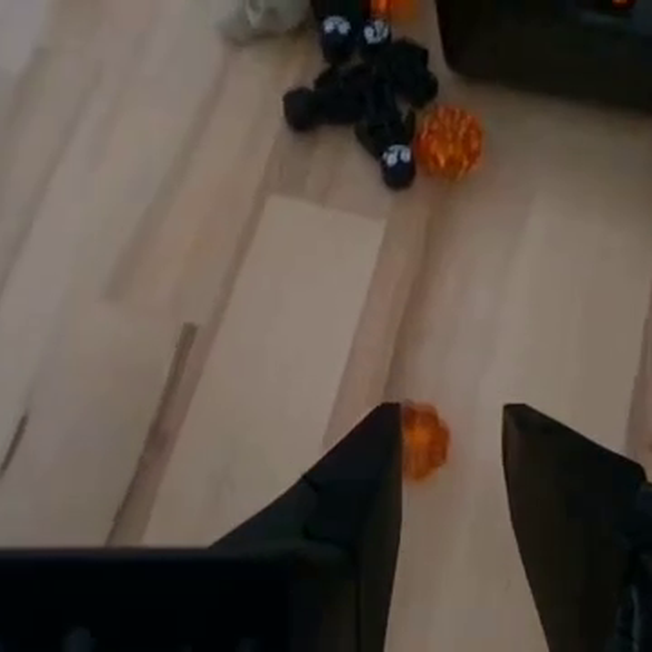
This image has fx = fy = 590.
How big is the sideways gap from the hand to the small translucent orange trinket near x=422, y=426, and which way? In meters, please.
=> left by 0.007
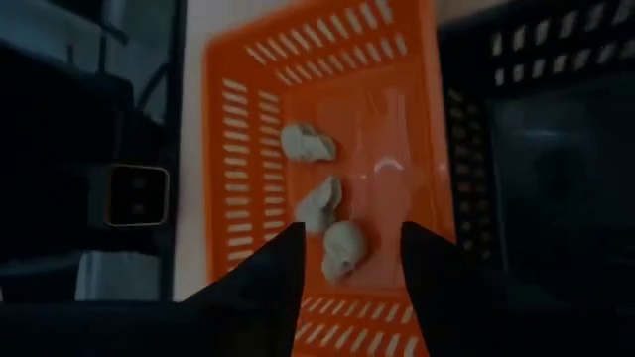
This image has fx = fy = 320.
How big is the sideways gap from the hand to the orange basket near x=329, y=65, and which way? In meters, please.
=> left by 0.005
